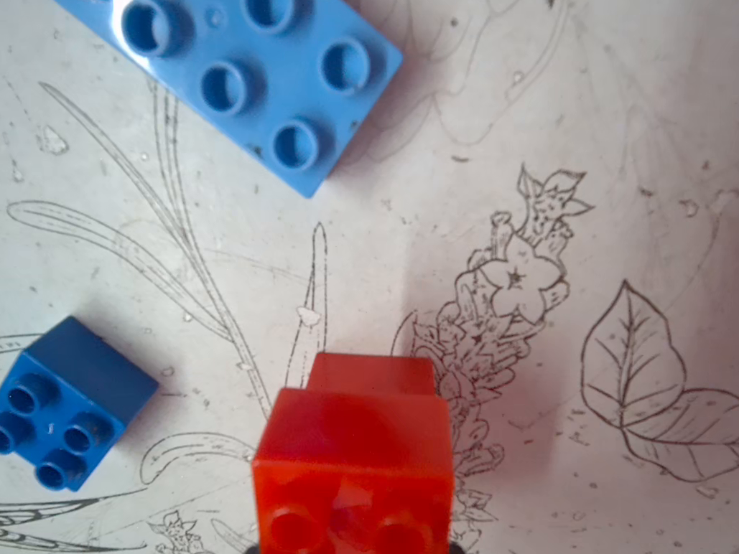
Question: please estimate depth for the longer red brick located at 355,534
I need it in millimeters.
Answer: 78 mm

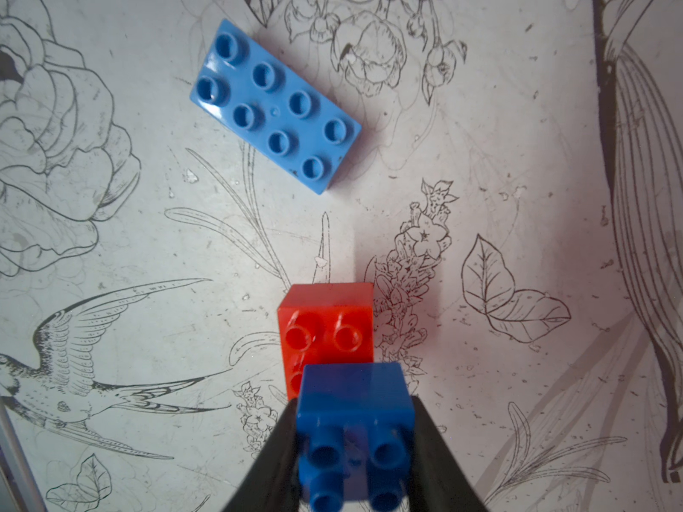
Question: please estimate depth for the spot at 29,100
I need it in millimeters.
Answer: 143 mm

